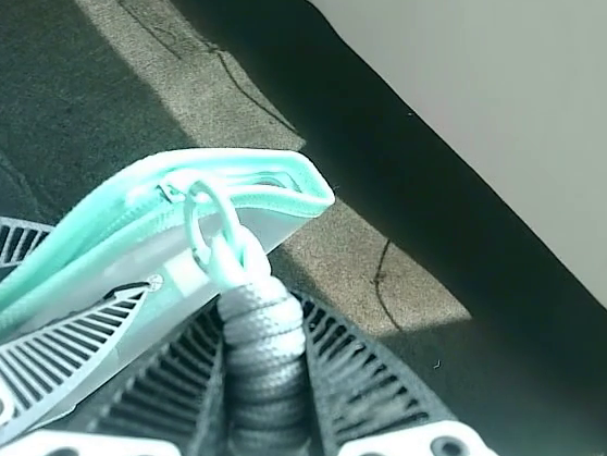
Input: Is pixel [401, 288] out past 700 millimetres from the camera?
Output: Nope
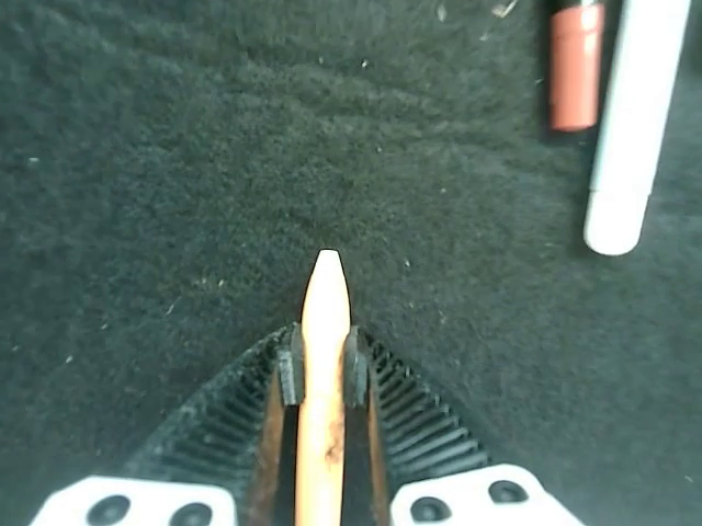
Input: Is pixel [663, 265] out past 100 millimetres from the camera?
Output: Yep
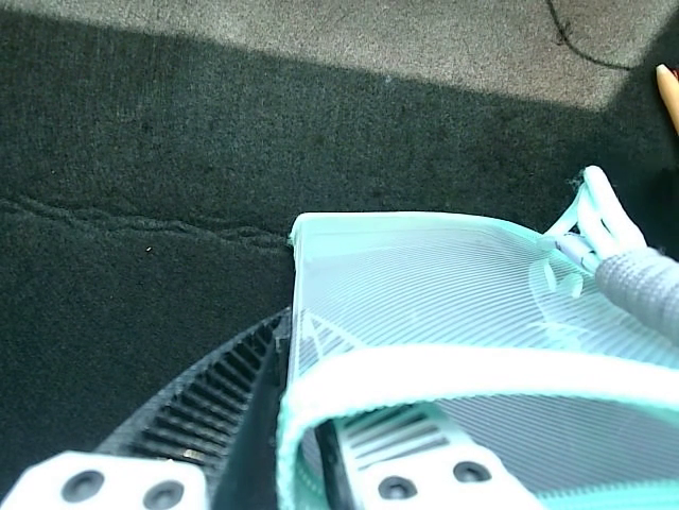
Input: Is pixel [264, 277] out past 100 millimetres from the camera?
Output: Yep
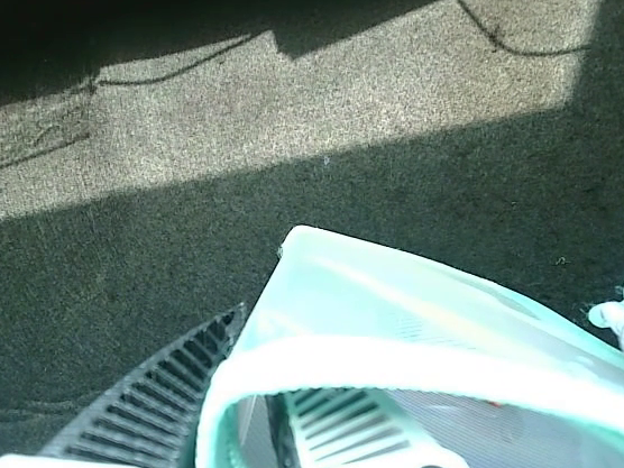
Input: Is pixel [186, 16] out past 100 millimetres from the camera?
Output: Yep
